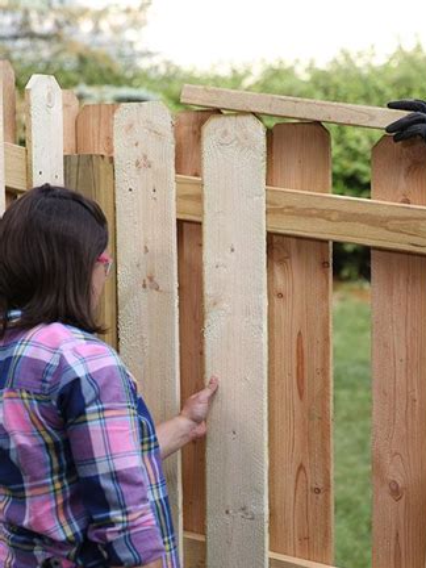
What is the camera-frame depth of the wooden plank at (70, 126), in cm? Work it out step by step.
Opposite edges: (69, 90), (71, 154)
True size across the line of sight ≈ 17.5 cm
Size in pixels = sqrt((71 - 69)^2 + (154 - 90)^2) = 64 px
Focal length ≈ 2290 px
Distance = focal length * true size / size in pixels = 2290 * 17.5 / 64 = 626.2 cm
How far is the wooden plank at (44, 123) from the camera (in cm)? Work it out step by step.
Opposite edges: (44, 74), (45, 183)
True size across the line of sight ≈ 28.5 cm
Size in pixels = sqrt((45 - 44)^2 + (183 - 74)^2) = 109 px
Distance = focal length * true size / size in pixels = 2290 * 28.5 / 109 = 598.8 cm
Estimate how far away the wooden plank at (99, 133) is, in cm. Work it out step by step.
Opposite edges: (96, 104), (96, 154)
True size across the line of sight ≈ 13.6 cm
Size in pixels = 154 - 104 = 50 px
Distance = focal length * true size / size in pixels = 2290 * 13.6 / 50 = 622.9 cm
